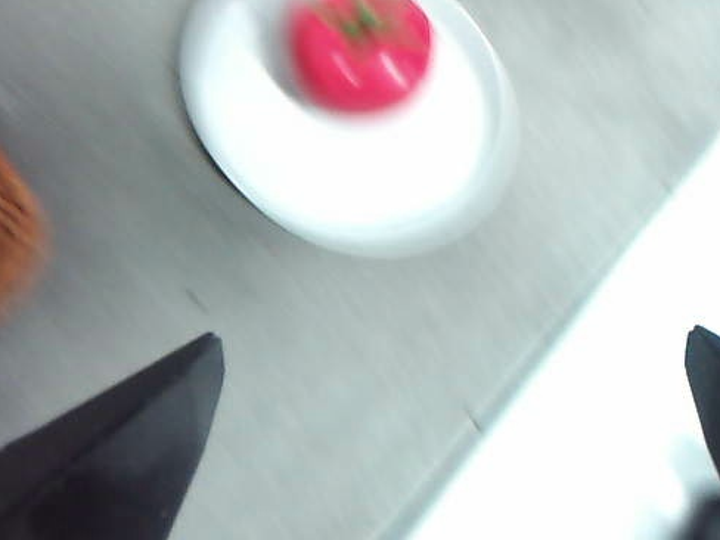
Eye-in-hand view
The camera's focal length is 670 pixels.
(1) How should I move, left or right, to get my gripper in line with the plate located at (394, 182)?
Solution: Should be left.
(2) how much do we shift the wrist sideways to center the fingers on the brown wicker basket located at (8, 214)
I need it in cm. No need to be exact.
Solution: About 17cm left.
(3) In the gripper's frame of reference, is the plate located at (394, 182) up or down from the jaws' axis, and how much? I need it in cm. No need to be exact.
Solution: The gripper should go 6cm down.
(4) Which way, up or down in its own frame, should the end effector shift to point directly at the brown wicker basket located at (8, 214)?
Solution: Move the gripper down.
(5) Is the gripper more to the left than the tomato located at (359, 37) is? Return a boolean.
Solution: False
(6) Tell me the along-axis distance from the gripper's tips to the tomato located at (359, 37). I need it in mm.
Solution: About 248mm.
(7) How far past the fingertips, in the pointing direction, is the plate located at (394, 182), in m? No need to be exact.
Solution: That'd be 0.26m.
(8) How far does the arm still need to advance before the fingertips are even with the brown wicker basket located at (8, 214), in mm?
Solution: 129mm.
